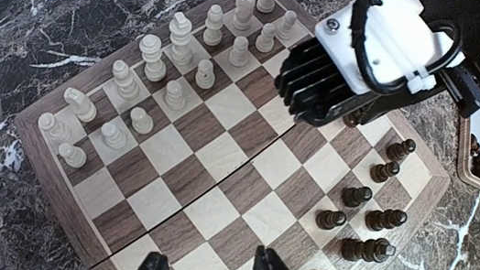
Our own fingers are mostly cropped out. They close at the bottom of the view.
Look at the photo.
### From the tips of the fingers, how far forward along the approach axis is the board seen at (227, 178), in centimetres? Return JSON.
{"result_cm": 12.0}

### Going 17 cm along the direction the fingers point: short of the dark pawn seen at (354, 196) still? Return JSON.
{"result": false}

### Tell me whether the dark pawn seen at (354, 196) sits left of the fingers. Return JSON.
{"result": false}

### Determine the left-right offset of the board seen at (227, 178) from the fingertips. [centimetres] Return JSON. Count left as positive.
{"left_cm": -1.4}

